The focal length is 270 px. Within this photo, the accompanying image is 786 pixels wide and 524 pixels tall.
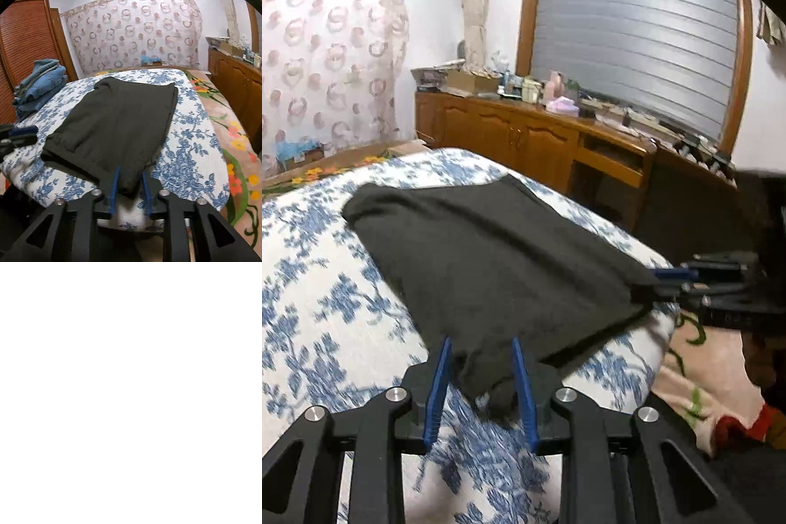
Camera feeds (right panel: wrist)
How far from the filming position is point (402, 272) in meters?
0.200

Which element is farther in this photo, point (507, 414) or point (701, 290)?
point (701, 290)

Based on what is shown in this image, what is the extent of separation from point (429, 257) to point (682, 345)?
0.502m

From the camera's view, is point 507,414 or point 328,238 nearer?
point 507,414

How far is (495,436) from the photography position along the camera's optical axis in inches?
5.11

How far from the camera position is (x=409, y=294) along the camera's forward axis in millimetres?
189

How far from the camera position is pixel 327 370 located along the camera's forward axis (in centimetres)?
13.2

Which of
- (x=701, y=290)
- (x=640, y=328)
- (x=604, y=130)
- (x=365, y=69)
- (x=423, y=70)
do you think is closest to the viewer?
(x=701, y=290)

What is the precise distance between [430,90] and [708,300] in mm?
2228

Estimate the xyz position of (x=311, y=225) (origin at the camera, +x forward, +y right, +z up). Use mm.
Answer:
(239, -235, 46)

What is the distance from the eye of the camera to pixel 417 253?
21.3 centimetres

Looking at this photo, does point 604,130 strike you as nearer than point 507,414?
No

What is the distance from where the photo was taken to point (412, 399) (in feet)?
0.232

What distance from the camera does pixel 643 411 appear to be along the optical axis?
0.069 meters

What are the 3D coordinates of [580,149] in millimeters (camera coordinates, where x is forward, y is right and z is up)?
(1245, 287, 544)

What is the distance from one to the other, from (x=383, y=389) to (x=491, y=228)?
0.167 m

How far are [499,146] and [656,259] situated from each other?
144.3 cm

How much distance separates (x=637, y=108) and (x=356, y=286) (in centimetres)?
170.3

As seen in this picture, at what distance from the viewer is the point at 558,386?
0.283 feet

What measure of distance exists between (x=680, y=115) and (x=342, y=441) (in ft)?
5.660

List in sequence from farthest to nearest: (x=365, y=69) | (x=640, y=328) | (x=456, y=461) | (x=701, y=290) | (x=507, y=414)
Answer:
(x=365, y=69), (x=640, y=328), (x=701, y=290), (x=507, y=414), (x=456, y=461)

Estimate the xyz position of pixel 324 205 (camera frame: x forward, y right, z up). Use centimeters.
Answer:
(27.2, -24.5, 7.5)

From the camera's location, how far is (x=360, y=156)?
1070 mm
